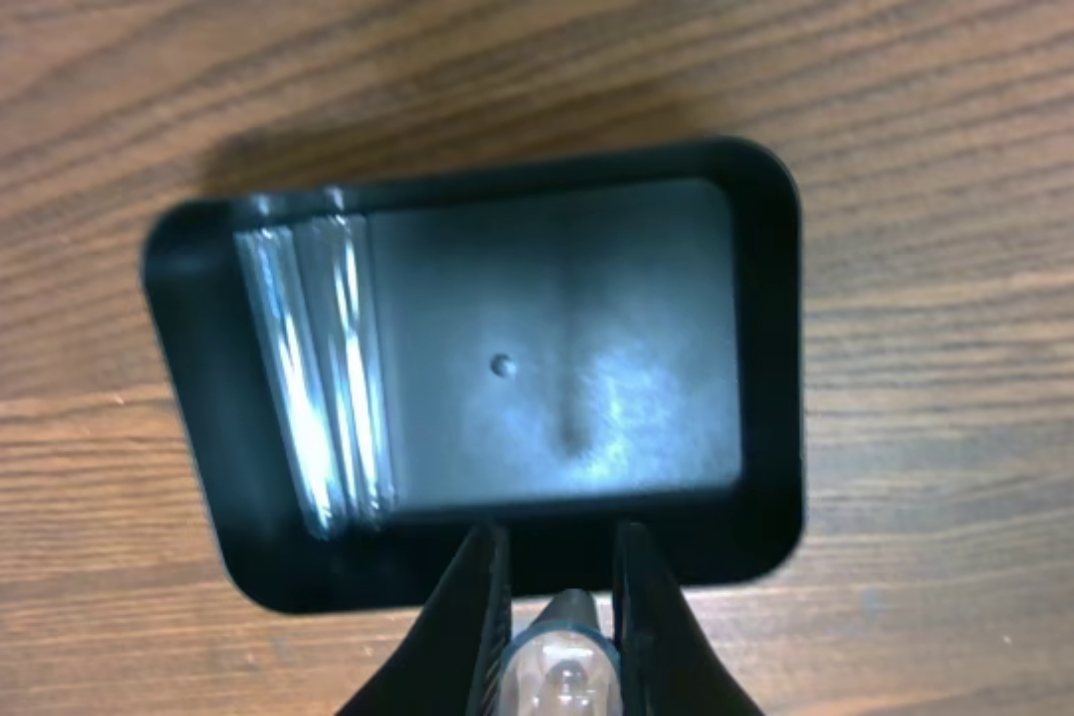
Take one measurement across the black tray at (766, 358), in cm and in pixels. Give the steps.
Physical span ≈ 18.3 cm
Opposite edges: (188, 426), (800, 351)
Span in the image = sqrt((800 - 188)^2 + (426 - 351)^2) = 617 px
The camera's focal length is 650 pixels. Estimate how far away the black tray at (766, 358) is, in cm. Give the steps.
Distance = focal length * physical span / span in the image = 650 * 18.3 / 617 = 19.3 cm
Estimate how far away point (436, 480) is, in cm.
24.0
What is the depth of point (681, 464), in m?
0.23
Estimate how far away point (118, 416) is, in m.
0.24
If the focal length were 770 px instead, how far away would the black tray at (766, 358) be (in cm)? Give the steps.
Distance = focal length * physical span / span in the image = 770 * 18.3 / 617 = 22.8 cm
